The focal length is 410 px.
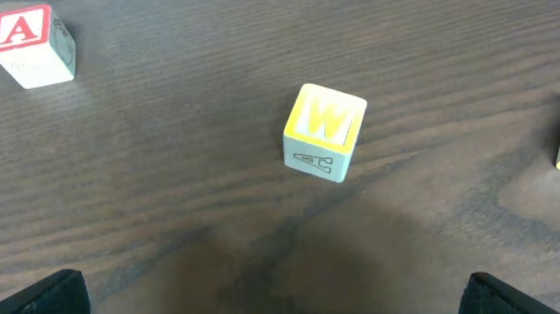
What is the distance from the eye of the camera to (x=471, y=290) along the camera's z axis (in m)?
0.09

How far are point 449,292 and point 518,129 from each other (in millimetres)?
92

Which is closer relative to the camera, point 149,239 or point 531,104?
point 149,239

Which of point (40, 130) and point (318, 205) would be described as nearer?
point (318, 205)

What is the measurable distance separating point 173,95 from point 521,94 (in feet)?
0.61

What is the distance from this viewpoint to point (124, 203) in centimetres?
19.3

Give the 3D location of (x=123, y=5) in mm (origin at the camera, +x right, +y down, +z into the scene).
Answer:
(-100, -97, 255)

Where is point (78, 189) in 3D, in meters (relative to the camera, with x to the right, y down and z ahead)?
(-0.099, 0.016, 0.197)

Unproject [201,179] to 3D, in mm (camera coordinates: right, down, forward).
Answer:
(-39, 11, 198)

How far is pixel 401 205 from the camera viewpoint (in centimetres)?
19.0

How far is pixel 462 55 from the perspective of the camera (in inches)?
9.00

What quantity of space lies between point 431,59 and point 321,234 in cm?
11.9

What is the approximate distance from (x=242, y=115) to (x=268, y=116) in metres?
0.01

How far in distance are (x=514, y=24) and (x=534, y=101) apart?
0.06 metres

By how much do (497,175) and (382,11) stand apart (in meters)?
0.12

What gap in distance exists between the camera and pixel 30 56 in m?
0.21

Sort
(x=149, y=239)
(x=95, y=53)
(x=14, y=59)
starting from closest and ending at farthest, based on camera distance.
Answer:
(x=149, y=239) → (x=14, y=59) → (x=95, y=53)

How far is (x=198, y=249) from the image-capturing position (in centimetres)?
18.3

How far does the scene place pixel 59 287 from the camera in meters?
0.08

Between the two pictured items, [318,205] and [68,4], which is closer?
[318,205]

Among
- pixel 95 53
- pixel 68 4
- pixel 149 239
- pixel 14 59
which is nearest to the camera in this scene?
pixel 149 239

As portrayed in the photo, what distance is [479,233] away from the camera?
18.3 centimetres

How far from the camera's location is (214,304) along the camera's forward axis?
0.17 metres
